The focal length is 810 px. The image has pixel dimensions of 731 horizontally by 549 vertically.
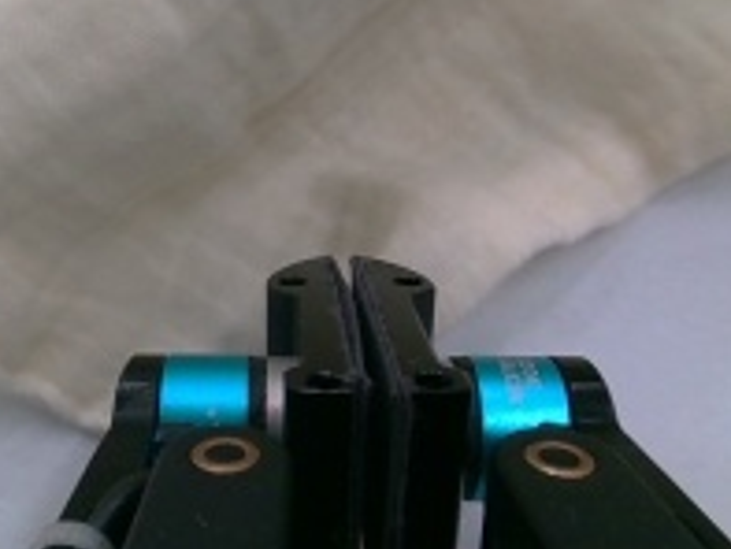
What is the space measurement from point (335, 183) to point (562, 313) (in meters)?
0.042

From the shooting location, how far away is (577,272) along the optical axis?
12.8 cm

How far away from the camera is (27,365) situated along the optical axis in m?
0.104

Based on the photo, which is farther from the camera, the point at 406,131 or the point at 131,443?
the point at 406,131

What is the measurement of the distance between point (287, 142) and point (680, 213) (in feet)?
0.224

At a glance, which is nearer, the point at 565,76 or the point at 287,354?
the point at 287,354

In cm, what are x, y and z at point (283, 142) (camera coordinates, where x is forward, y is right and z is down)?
(10.1, -1.0, -1.6)

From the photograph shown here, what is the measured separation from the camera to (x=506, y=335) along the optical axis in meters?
0.108

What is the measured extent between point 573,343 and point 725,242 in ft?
0.103

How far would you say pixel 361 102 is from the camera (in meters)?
0.106

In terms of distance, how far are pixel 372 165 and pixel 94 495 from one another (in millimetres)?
56

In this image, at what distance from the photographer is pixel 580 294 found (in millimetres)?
126

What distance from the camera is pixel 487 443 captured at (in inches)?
3.20

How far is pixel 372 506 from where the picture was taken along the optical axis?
81 millimetres

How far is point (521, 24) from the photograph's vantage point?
0.420 feet

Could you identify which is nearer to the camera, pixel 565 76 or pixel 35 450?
pixel 35 450

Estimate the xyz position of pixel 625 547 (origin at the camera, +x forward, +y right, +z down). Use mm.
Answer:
(63, 19, 21)

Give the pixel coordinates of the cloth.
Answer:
[276,68]
